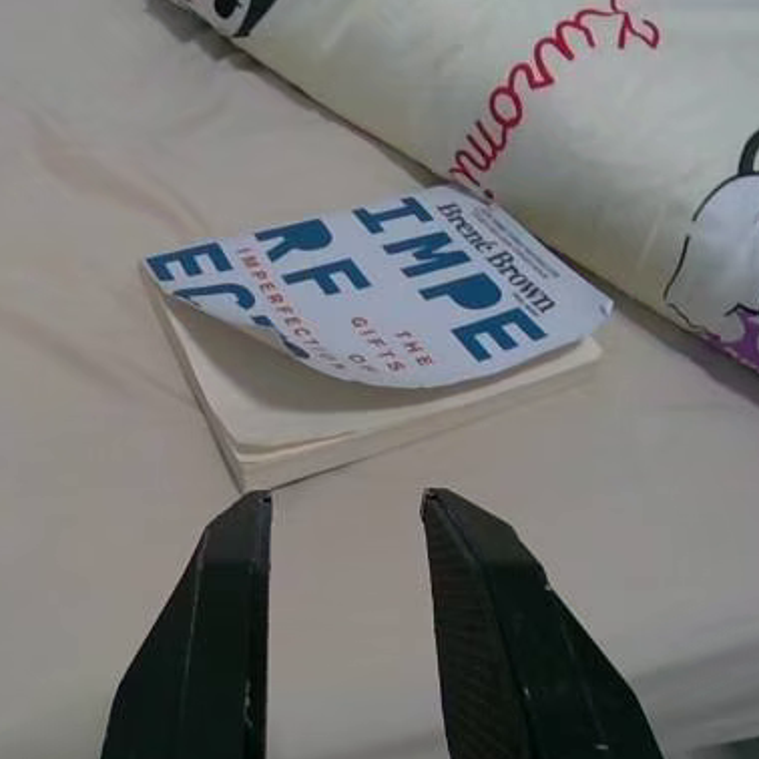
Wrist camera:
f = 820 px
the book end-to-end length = 0.20 m
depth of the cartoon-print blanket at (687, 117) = 0.40 m
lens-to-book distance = 0.38 m
